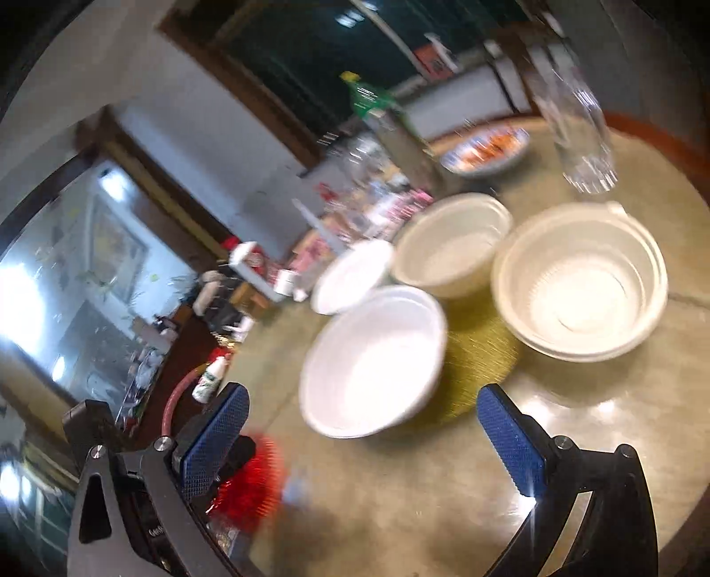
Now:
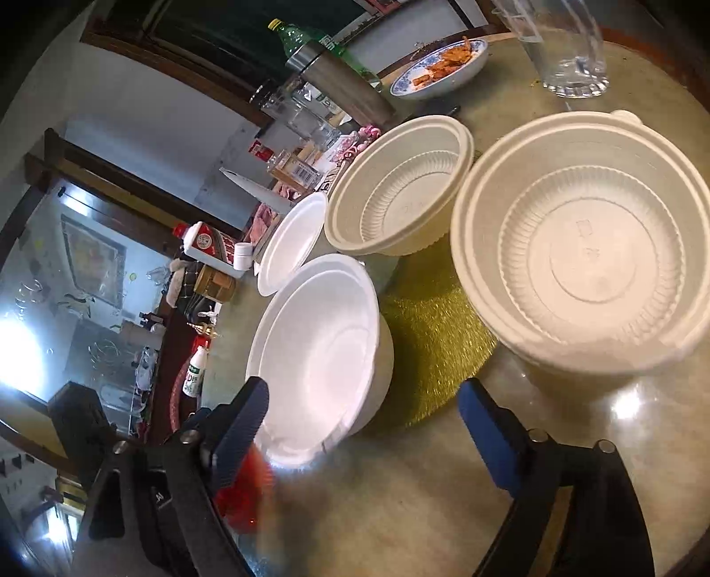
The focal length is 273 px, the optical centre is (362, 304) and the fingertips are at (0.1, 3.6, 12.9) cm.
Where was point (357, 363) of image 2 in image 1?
[417, 371]
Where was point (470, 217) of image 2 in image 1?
[508, 272]
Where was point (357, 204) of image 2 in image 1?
[420, 254]
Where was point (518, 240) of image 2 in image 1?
[539, 291]
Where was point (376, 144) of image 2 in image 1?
[436, 209]
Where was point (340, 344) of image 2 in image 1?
[401, 355]
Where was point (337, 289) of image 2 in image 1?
[402, 312]
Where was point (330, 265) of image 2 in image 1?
[400, 294]
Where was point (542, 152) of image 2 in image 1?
[559, 235]
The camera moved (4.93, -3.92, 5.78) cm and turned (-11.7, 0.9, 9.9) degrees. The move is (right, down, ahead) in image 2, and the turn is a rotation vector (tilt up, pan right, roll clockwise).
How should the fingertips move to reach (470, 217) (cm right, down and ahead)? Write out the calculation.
Same point in image 1: (508, 272)
Lens distortion: too large to triangulate
Depth by eye ≈ 13.1 cm
Right of the camera ≈ 5.7 cm
Down from the camera ≈ -4.6 cm
From the fingertips = (right, down, depth) - fingertips = (5.7, -4.6, 13.1) - (0.1, 3.6, 12.9) = (5.6, -8.2, 0.2) cm
Between the fingers? no
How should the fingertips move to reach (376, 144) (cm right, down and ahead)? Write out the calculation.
Same point in image 1: (436, 209)
Lens distortion: too large to triangulate
Depth by eye ≈ 24.7 cm
Right of the camera ≈ 1.5 cm
Down from the camera ≈ -16.5 cm
From the fingertips = (right, down, depth) - fingertips = (1.5, -16.5, 24.7) - (0.1, 3.6, 12.9) = (1.4, -20.1, 11.8) cm
Between the fingers? no
